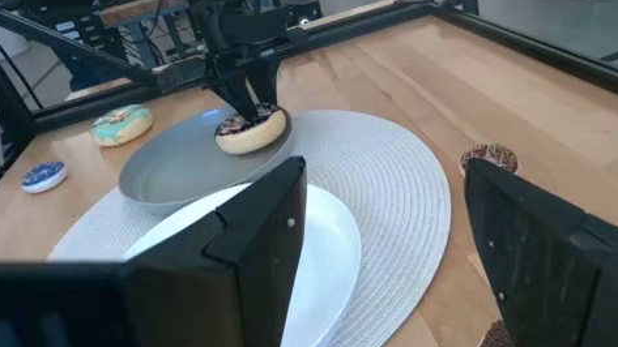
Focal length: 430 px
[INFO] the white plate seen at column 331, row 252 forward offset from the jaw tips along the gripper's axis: 6.2 inches
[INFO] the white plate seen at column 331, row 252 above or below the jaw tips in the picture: below
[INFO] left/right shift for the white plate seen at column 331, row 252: left 0.9 inches
